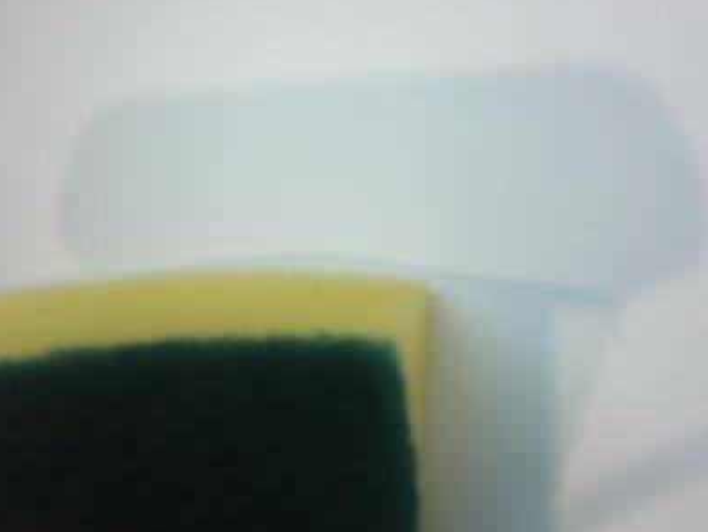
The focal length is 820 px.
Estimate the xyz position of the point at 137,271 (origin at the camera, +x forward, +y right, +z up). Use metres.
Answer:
(0.107, -0.028, -0.001)

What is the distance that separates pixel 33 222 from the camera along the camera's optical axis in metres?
0.115

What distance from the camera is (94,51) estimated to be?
0.112 m

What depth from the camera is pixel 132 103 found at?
10.9 cm

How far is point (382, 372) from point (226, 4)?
2.01 inches

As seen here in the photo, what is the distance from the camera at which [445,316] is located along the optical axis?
3.49 inches

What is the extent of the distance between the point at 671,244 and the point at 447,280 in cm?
2.3

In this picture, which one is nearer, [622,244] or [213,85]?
[622,244]

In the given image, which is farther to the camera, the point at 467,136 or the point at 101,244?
the point at 101,244

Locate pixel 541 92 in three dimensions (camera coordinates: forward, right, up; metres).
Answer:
(0.086, 0.019, 0.018)

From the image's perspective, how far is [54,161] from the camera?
0.375 ft

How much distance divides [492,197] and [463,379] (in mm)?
20

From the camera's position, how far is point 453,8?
0.297 feet

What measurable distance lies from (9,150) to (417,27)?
0.063 m

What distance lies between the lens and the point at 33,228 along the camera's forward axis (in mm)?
115

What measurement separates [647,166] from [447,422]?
33 mm

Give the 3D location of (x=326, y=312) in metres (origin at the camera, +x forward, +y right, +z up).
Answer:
(0.093, -0.003, -0.005)

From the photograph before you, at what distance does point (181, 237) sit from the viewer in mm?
104

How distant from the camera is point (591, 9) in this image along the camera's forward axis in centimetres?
8.4

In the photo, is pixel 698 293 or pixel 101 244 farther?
pixel 101 244
